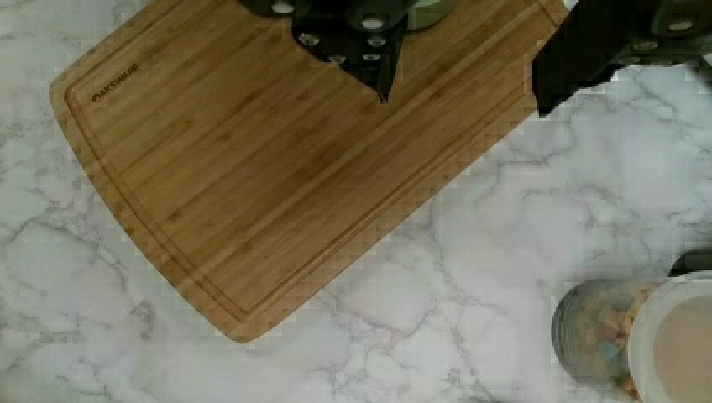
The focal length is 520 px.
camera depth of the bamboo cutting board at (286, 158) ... 17.6 inches
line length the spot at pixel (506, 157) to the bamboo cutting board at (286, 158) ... 7.7 inches
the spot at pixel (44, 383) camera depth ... 17.3 inches
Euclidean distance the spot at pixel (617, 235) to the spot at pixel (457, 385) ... 7.5 inches
